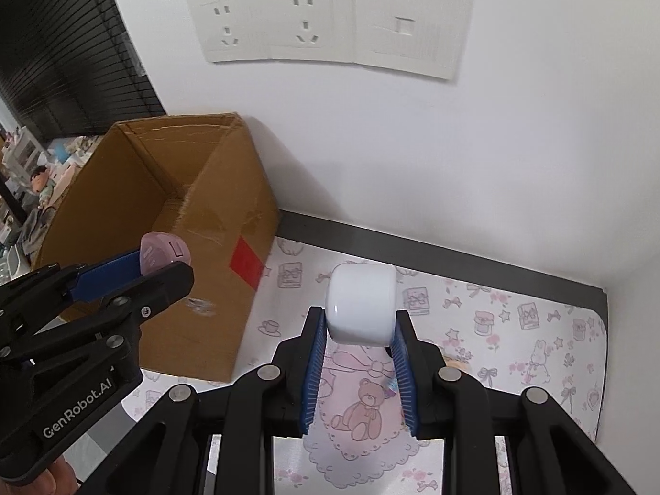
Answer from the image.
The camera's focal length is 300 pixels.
[request] I'm curious how wide the white cylinder at (360, 307) is. Give it in inches. Return JSON.
[reply] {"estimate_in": 1.1}
[request] I'd like the distance from the camera to the cardboard box at (142, 184). Give it in inches. Return JSON.
[reply] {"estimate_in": 16.7}
